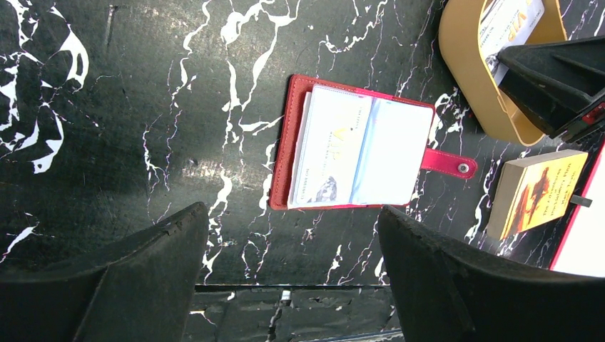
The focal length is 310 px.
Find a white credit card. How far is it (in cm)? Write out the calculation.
Location: (339, 108)
Opposite edges: (319, 205), (343, 90)
Apparent size = √((343 − 319)² + (205 − 90)²) = 117 px
Physical size ≈ 9.4 cm
Distance from the camera = focal length × physical size / apparent size = 310 × 9.4 / 117 = 24.9 cm
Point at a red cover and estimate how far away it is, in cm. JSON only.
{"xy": [439, 162], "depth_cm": 31.2}
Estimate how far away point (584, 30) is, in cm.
39.1
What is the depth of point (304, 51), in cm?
22.1
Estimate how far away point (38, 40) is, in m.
0.153
